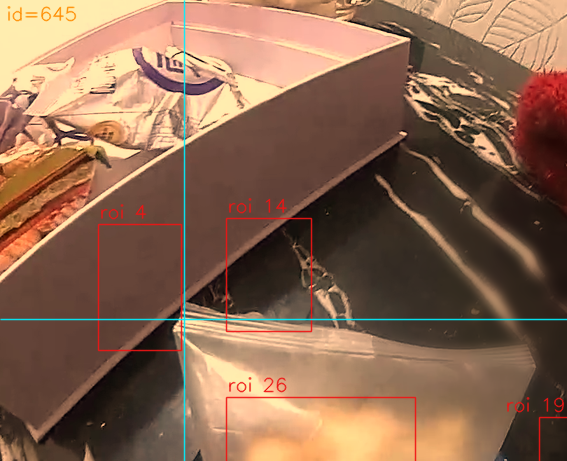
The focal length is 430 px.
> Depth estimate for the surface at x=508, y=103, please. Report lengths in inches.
10.2
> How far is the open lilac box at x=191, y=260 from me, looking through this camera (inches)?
6.0
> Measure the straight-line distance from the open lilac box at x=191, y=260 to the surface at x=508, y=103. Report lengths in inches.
9.2
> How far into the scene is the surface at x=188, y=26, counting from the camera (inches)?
12.1
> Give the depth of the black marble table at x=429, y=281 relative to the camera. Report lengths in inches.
6.1
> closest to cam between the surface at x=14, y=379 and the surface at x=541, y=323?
surface at x=14, y=379
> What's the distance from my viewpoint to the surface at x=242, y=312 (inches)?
6.0
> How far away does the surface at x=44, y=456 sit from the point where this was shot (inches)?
4.7
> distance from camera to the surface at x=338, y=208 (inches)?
7.4
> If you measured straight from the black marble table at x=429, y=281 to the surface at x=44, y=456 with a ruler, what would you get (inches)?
6.2
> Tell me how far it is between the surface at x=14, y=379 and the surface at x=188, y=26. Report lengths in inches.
11.1
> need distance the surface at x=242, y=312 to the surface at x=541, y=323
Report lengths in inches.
4.4
